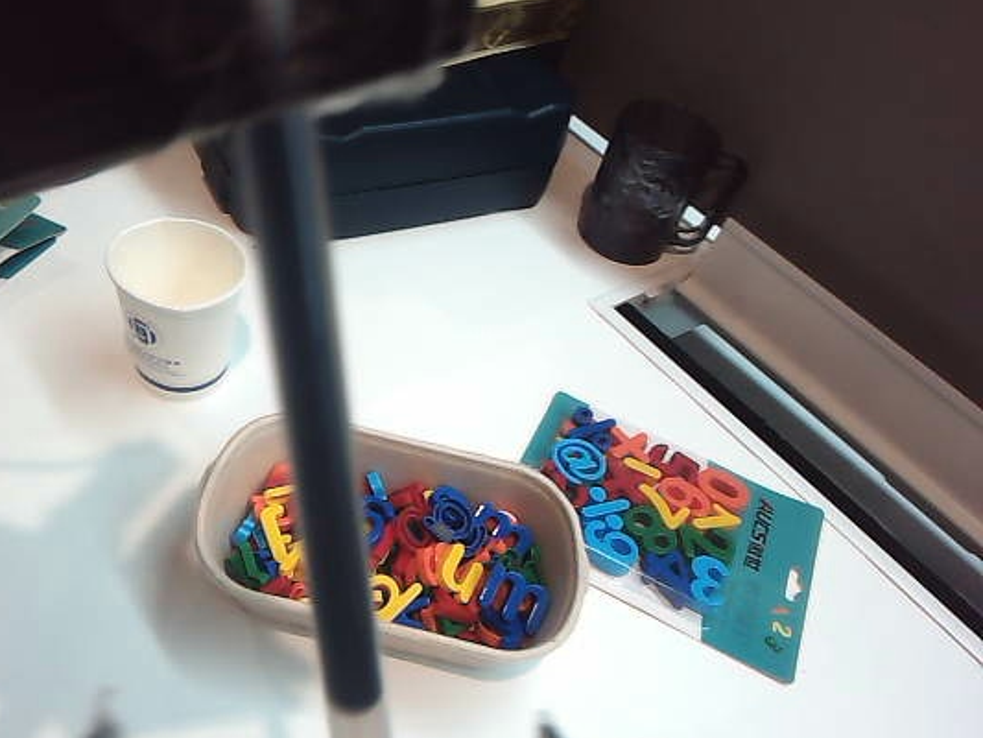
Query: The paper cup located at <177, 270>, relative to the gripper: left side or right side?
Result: left
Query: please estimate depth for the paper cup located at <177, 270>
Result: 486 mm
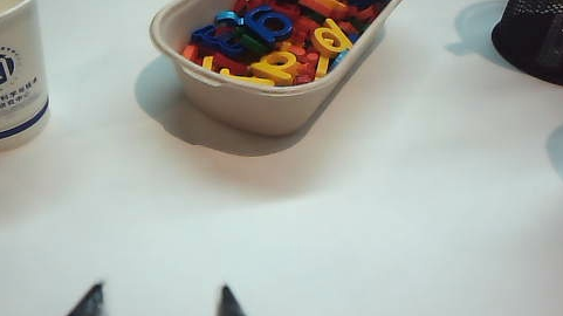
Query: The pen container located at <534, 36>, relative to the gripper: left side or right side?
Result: right
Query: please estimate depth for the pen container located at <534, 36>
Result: 335 mm
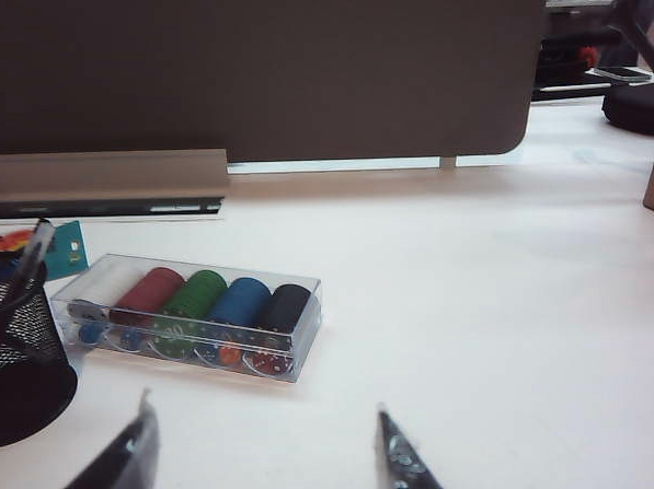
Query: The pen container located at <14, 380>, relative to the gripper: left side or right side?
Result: left
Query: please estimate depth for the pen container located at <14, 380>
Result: 321 mm
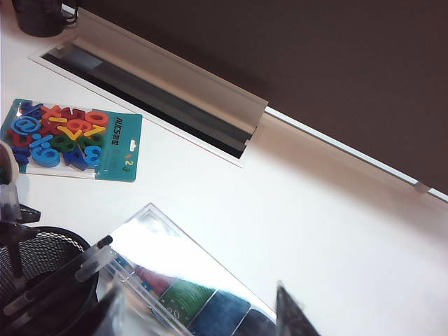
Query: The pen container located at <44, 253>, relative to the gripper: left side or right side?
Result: left
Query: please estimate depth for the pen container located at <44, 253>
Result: 284 mm
